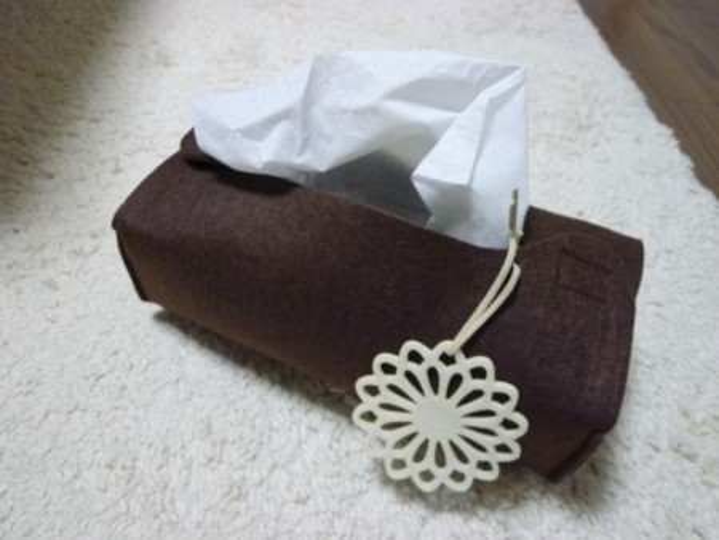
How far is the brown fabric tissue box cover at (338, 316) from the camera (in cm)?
29.5
